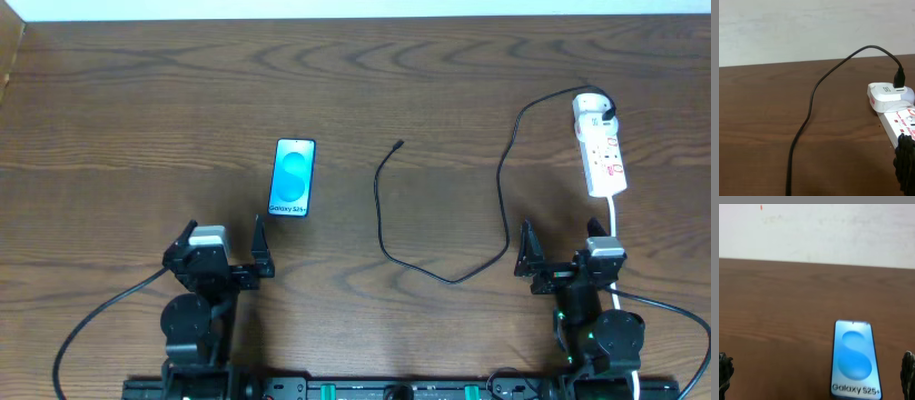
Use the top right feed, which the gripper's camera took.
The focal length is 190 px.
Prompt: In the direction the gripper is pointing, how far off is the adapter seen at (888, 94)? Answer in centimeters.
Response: 21.6 cm

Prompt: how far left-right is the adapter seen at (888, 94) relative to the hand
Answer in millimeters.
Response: 151 mm to the right

